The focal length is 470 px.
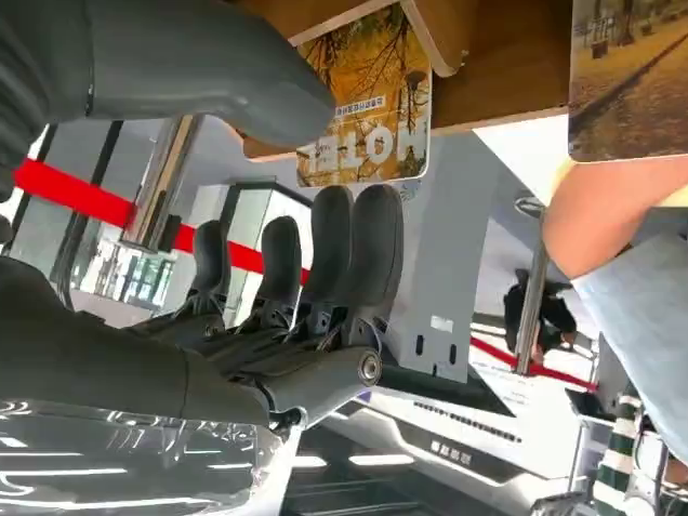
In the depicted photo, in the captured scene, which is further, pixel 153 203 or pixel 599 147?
pixel 153 203

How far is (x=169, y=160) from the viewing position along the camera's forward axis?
2.679 feet

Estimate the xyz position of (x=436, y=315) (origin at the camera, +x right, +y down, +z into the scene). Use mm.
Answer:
(231, 145, 1191)

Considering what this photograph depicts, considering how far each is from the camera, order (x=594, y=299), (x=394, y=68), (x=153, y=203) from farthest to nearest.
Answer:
(x=153, y=203)
(x=594, y=299)
(x=394, y=68)

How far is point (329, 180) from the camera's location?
151mm

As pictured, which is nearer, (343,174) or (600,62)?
(600,62)

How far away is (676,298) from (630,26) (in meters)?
0.485

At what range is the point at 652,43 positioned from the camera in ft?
0.291

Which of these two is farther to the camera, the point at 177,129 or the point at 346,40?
the point at 177,129

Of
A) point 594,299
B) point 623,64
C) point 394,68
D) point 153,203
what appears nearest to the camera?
point 623,64

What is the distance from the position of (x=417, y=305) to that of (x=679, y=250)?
2.353ft

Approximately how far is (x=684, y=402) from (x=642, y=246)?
16.3cm

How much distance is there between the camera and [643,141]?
8.9 cm

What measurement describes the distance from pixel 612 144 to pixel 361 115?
7.0cm

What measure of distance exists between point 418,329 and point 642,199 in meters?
0.834

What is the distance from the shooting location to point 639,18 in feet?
0.297

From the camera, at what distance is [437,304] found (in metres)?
1.198

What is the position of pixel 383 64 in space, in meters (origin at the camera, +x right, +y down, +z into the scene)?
(0.011, -0.056, 0.136)

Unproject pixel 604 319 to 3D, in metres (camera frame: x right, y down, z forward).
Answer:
(0.280, 0.067, 0.515)

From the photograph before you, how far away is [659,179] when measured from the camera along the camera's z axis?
1.086ft

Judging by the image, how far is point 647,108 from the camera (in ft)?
0.291

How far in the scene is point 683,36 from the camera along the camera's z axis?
0.086 meters

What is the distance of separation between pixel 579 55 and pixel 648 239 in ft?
1.545
